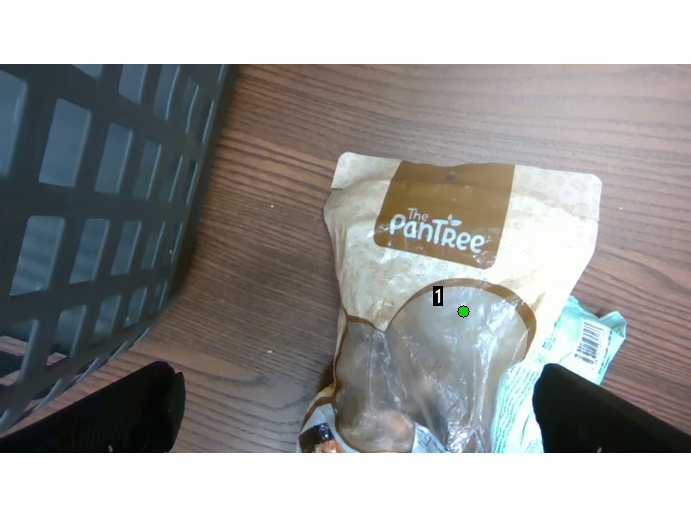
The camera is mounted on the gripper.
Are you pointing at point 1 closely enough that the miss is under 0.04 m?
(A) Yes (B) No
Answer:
(B) No
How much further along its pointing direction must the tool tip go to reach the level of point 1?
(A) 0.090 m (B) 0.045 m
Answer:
(A) 0.090 m
